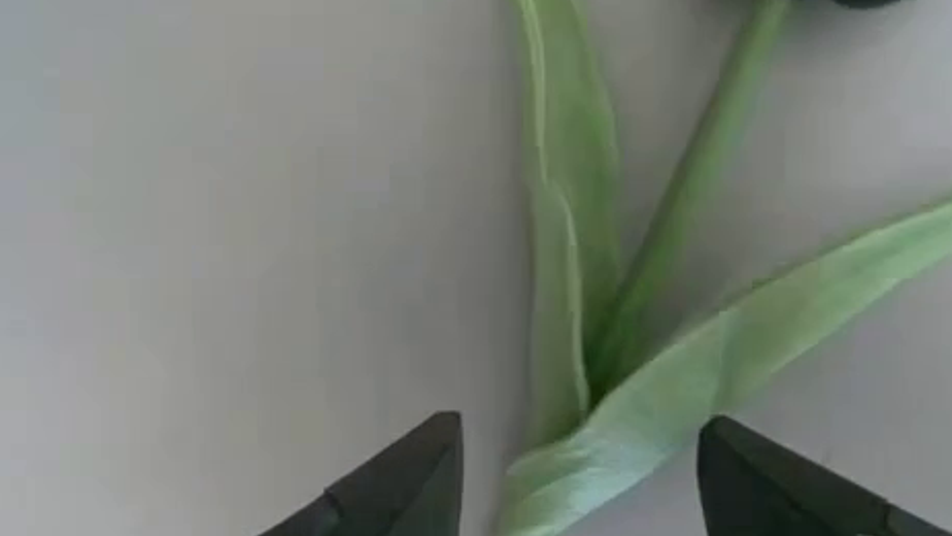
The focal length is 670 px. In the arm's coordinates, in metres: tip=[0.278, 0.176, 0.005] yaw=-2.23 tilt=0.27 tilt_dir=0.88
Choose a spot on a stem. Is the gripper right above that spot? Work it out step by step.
Stem: pixel (623, 332)
Going straight down, the gripper lands at: (592, 428)
Offset right in the image ≈ 0.003 m
Offset up in the image ≈ 0.015 m
Image right, in the arm's axes = (cos(yaw), sin(yaw)) = (cos(-2.23), sin(-2.23)) = (-0.612, -0.790)
Image up, in the arm's axes = (-sin(yaw), cos(yaw)) = (0.790, -0.612)
Move = offset right * image right + offset up * image up = 0.003 * (-0.612, -0.790) + 0.015 * (0.790, -0.612) = (0.010, -0.012) m
Goal = tip + move = (0.278, 0.176) + (0.010, -0.012) = (0.288, 0.164) m
Length of the move = sqrt(0.010^2 + (-0.012)^2) = 0.016 m
Lined up (within 0.02 m)? 0.016 < 0.02, so yes
